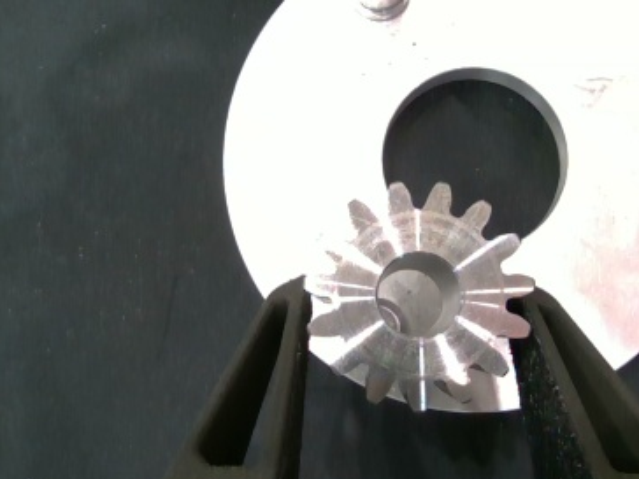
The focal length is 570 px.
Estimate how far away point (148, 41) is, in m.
0.163
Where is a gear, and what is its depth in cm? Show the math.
Pixel: (416, 288)
Edge pixels: (367, 392), (479, 201)
Size in pixels = √((479 − 367)² + (392 − 201)²) = 221 px
Actual size ≈ 4.3 cm
Distance from the camera = focal length × actual size / size in pixels = 570 × 4.3 / 221 = 11.1 cm
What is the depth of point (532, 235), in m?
0.156
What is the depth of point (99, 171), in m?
0.162
